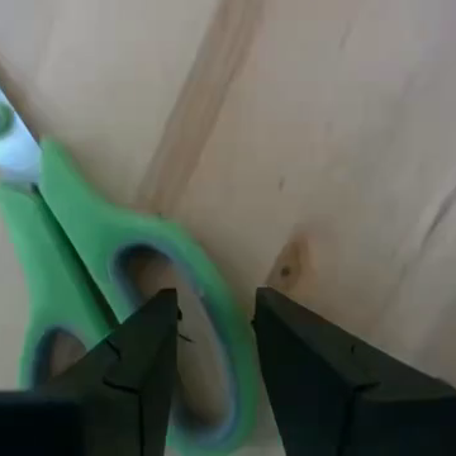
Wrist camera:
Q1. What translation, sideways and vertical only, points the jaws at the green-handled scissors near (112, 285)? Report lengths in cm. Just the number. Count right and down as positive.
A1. (-2.9, -0.2)

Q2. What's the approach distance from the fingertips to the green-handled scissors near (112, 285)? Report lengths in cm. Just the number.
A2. 0.7

